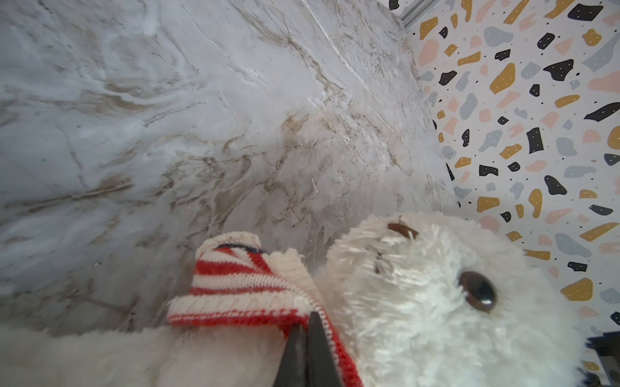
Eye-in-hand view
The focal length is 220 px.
To come at the dark eye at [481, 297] from its side facing the gripper, should you approach it from its left or right, in the camera's view?
=> Left
Would the horizontal pixel coordinate of the centre be smaller than that of the dark eye?
=> Yes
